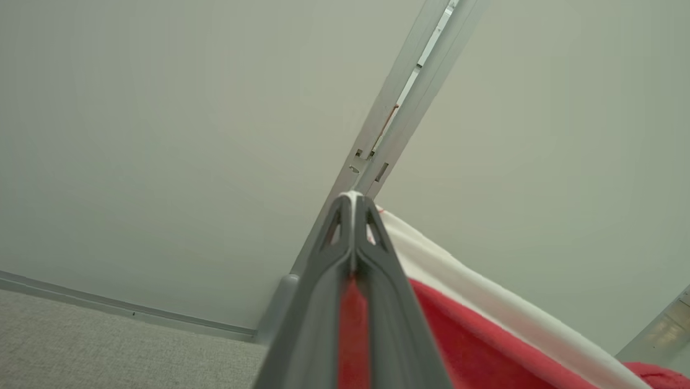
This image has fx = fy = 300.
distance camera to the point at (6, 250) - 46.8 centimeters.
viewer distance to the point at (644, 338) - 77.9 centimeters.
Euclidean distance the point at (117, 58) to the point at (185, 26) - 9.9 centimeters.
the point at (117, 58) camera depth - 37.7 centimeters.
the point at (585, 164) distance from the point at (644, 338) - 63.7 centimeters.
